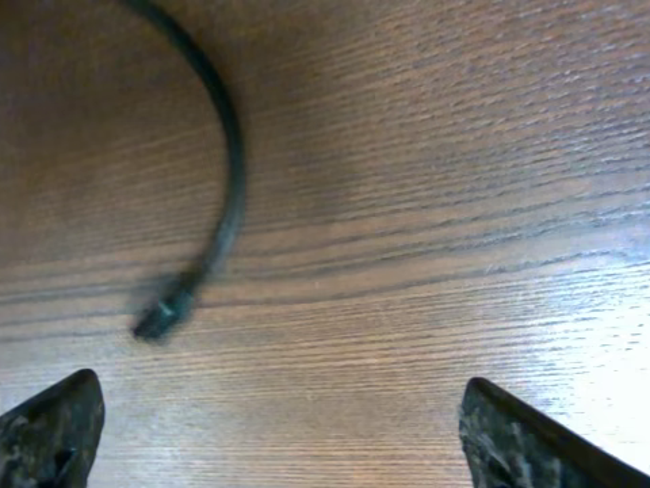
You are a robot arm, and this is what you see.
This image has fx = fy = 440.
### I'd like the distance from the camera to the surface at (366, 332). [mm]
165 mm

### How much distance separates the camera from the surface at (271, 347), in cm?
17.4 cm

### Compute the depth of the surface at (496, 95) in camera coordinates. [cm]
13.3 cm

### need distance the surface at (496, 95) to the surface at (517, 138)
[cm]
1.5 cm

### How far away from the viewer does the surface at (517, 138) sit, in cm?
13.7 cm

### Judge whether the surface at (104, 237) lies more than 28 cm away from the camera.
no

